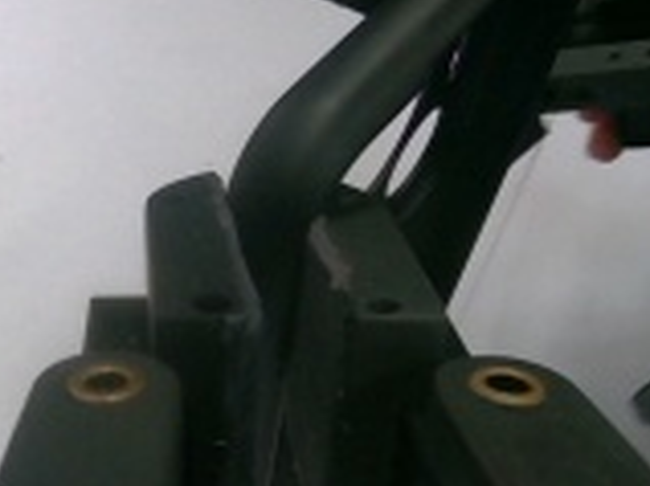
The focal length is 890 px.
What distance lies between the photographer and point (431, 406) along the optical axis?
0.08 meters

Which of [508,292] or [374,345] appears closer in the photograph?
[374,345]

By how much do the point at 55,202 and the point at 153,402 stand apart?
326mm

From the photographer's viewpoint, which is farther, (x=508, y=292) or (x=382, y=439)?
(x=508, y=292)

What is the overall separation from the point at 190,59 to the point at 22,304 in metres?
0.20

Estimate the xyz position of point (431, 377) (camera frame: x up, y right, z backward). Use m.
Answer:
(-0.013, 0.010, -0.087)

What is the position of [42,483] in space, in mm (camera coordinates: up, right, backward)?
(-19, -22, -65)

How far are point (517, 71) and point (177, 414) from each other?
0.278 ft

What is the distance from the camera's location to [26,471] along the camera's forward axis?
0.218 ft

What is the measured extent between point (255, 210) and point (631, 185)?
0.44 m

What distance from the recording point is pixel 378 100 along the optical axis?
0.347 feet

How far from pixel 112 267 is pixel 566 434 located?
12.18 inches

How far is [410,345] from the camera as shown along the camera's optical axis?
0.289ft

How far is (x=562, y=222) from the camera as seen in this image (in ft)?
1.54

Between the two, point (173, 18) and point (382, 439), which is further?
point (173, 18)

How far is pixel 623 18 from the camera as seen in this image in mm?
284

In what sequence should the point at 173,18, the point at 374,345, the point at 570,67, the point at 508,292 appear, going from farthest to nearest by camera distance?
the point at 173,18
the point at 508,292
the point at 570,67
the point at 374,345

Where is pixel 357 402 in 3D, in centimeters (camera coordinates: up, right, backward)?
(-1.6, 0.3, -8.9)

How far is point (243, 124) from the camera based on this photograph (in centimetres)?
46.1

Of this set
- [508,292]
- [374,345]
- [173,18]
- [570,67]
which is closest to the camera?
[374,345]

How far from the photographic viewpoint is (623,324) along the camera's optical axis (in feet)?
1.39

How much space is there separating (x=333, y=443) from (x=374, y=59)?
44 millimetres

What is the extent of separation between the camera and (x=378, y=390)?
89mm
